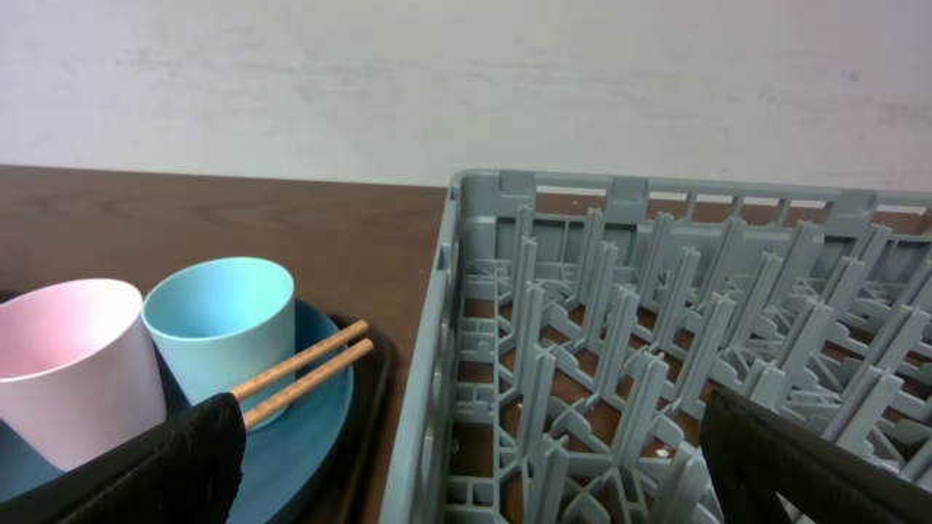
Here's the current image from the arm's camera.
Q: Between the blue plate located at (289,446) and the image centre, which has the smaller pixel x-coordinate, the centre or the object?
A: the object
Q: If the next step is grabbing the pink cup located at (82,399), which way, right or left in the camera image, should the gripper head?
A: left
